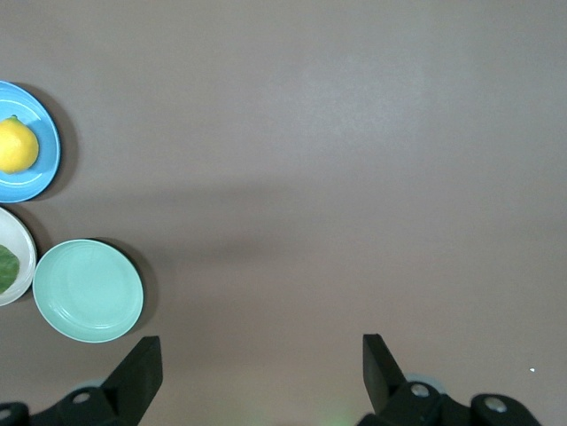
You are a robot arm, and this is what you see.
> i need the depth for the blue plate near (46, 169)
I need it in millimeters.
about 577 mm
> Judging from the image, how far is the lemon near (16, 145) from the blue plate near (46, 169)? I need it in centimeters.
about 5.7 cm
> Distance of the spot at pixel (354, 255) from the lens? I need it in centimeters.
about 60.6 cm
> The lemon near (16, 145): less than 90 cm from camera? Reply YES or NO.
YES
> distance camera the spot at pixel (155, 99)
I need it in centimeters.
about 55.9 cm
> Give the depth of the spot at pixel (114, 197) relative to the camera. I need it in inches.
about 23.5 in
